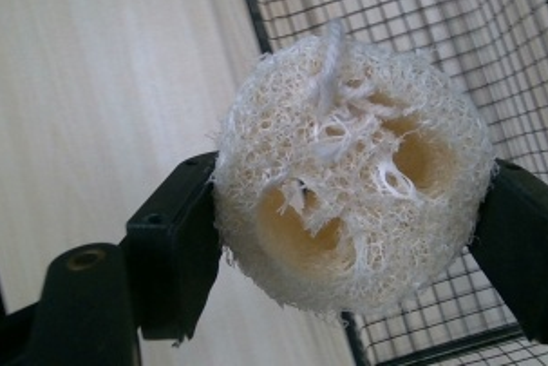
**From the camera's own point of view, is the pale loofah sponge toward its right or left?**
right

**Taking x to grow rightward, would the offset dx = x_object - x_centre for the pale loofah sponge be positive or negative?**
positive

